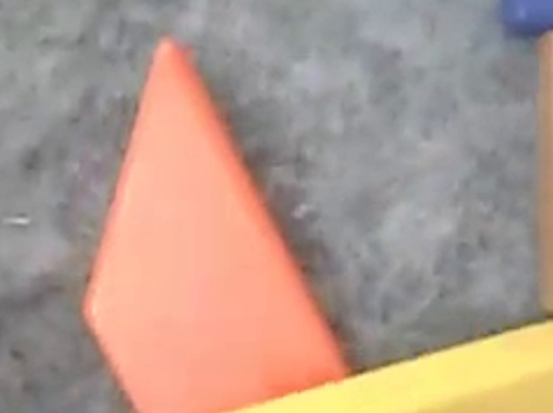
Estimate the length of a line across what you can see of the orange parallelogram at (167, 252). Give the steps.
Physical span ≈ 2.6 cm
Edges: (84, 296), (264, 203)
Span in pixels = √((264 − 84)² + (296 − 203)²) = 203 px
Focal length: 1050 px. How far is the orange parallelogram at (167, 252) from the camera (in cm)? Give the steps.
Distance from the camera = focal length × physical span ÷ span in pixels = 1050 × 2.6 ÷ 203 = 13.4 cm
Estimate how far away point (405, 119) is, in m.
0.135
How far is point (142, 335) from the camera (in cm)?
13.5
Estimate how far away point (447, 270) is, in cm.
13.7
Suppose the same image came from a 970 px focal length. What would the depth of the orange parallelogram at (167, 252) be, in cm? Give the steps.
Distance from the camera = focal length × physical span ÷ span in pixels = 970 × 2.6 ÷ 203 = 12.4 cm
